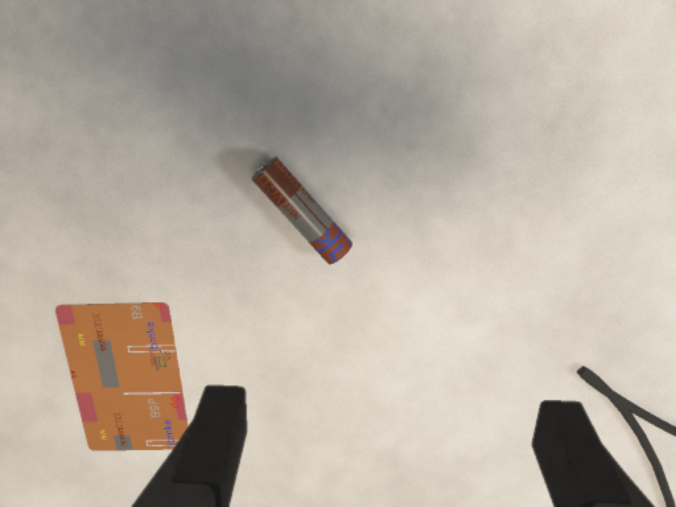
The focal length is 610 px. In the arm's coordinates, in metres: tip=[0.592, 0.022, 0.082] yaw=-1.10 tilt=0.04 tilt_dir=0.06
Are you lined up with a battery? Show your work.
Battery: at (301, 210)
Where the gripper would land: (366, 188)
Offset right in the picture ≈ -0.027 m
Offset up in the picture ≈ -0.007 m
Picture right, in the arm's axes = (cos(yaw), sin(yaw)) = (cos(-1.10), sin(-1.10)) = (0.454, -0.891)
Picture up, in the arm's axes = (-sin(yaw), cos(yaw)) = (0.891, 0.454)
Move = offset right × picture right + offset up × picture up = -0.027 × (0.454, -0.891) + (-0.007) × (0.891, 0.454) = (-0.018, 0.021) m
Target = tip + move = (0.592, 0.022) + (-0.018, 0.021) = (0.574, 0.043) m
Distance to move = √((-0.018)² + 0.021²) = 0.028 m
Lined up (within 0.02 m)? 0.028 ≥ 0.02, so no
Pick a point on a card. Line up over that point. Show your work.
Card: at (124, 374)
Where the gripper would land: (366, 188)
Offset right in the picture ≈ -0.114 m
Offset up in the picture ≈ -0.099 m
Picture right, in the arm's axes = (cos(yaw), sin(yaw)) = (cos(-1.10), sin(-1.10)) = (0.454, -0.891)
Picture up, in the arm's axes = (-sin(yaw), cos(yaw)) = (0.891, 0.454)
Move = offset right × picture right + offset up × picture up = -0.114 × (0.454, -0.891) + (-0.099) × (0.891, 0.454) = (-0.140, 0.057) m
Target = tip + move = (0.592, 0.022) + (-0.140, 0.057) = (0.452, 0.079) m
Distance to move = √((-0.140)² + 0.057²) = 0.151 m
Lined up before moving (within 0.02 m)? 0.151 ≥ 0.02, so no
